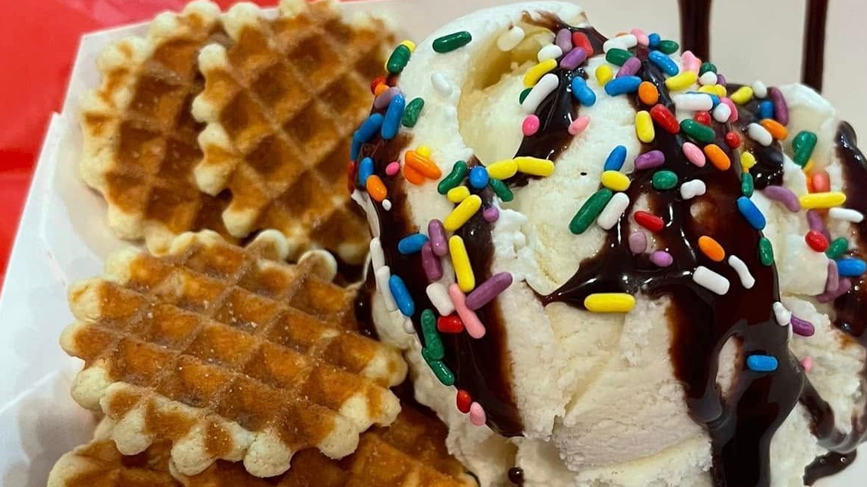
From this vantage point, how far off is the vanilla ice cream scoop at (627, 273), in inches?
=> 6.8 in
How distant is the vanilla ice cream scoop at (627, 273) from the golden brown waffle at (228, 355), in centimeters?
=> 5.9 cm
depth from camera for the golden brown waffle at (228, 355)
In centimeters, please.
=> 19.0 cm
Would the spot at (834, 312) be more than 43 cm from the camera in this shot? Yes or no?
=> No
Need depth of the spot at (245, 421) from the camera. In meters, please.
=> 0.183 m
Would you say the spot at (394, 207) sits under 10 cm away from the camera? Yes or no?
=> No
